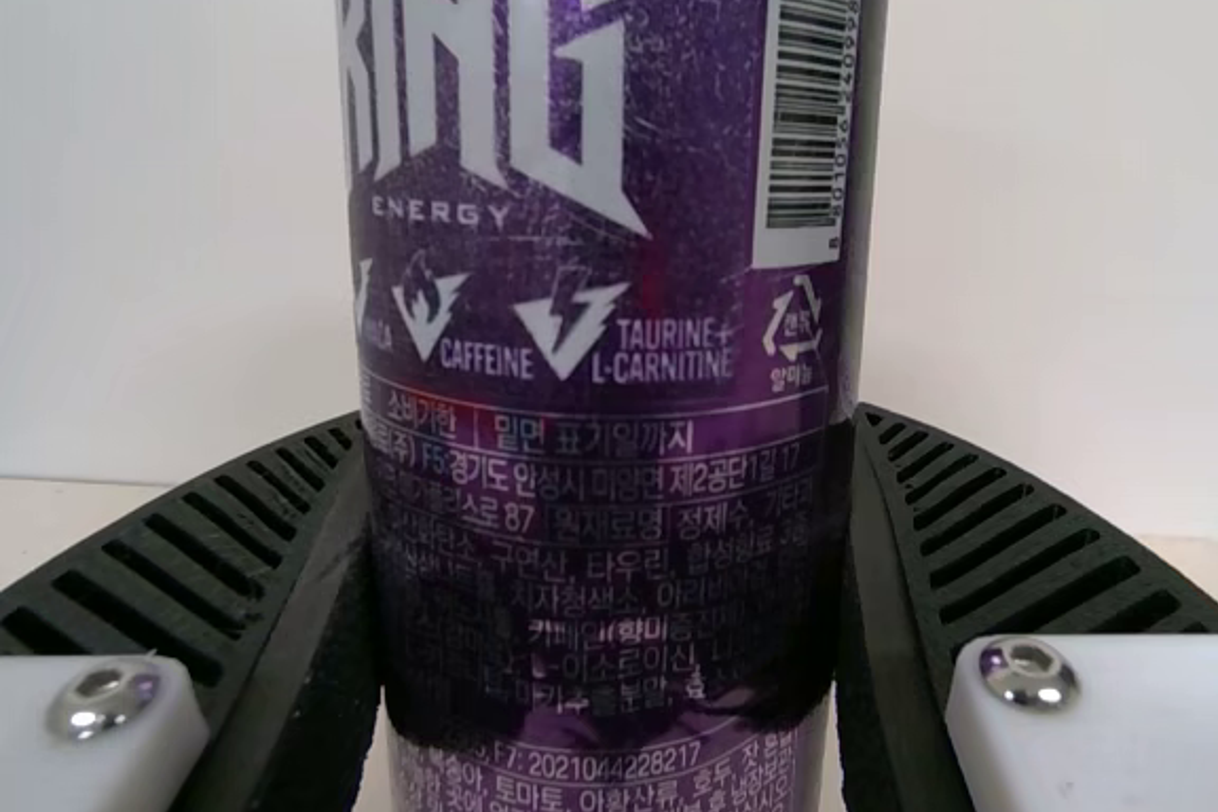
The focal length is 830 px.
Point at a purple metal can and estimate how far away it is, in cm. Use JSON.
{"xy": [614, 68], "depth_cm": 7.1}
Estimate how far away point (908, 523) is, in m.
0.10
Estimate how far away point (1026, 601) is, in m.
0.08
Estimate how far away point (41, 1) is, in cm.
17.7
